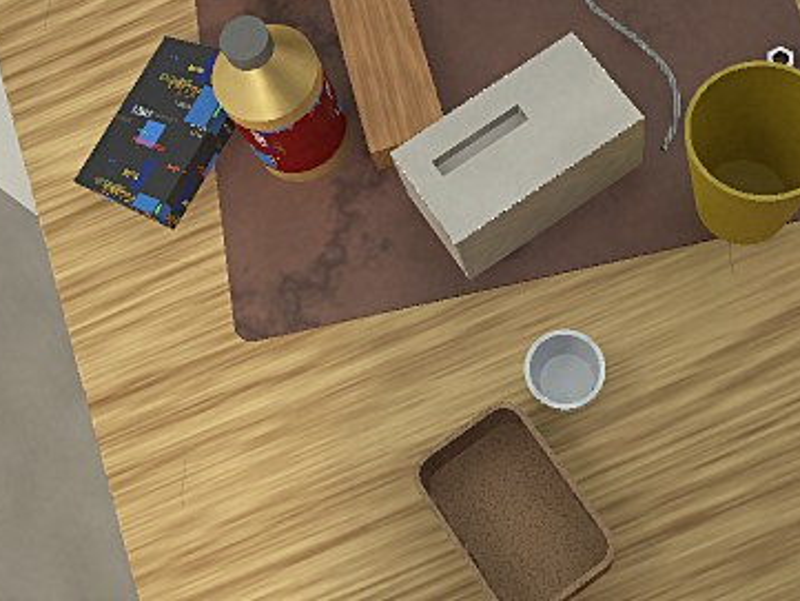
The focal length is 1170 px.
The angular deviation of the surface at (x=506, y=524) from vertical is 90 degrees.
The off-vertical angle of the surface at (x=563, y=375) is 90 degrees.
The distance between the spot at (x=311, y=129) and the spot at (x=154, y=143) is 135 mm.
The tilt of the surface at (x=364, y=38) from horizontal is 0 degrees.
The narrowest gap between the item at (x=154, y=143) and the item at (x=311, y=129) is 15 mm.
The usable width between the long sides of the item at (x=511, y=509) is 69 mm.
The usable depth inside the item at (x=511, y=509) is 44 mm.
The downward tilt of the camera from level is 71 degrees.
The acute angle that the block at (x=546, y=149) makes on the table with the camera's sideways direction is 33 degrees.
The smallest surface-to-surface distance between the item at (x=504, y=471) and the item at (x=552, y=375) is 12 mm.
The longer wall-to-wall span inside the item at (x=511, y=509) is 103 mm.
